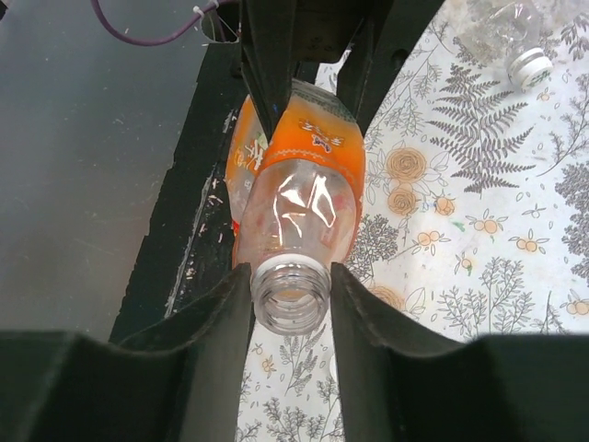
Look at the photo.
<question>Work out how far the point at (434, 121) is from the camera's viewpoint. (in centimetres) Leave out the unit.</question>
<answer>37.7</answer>
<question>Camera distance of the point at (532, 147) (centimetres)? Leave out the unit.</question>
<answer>35.0</answer>
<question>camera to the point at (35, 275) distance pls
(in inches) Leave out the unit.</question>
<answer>15.5</answer>
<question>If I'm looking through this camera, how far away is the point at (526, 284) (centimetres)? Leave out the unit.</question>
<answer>30.8</answer>
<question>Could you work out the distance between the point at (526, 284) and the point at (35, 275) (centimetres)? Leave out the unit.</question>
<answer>49.2</answer>
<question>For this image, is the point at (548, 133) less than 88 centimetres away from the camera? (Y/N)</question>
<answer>Y</answer>
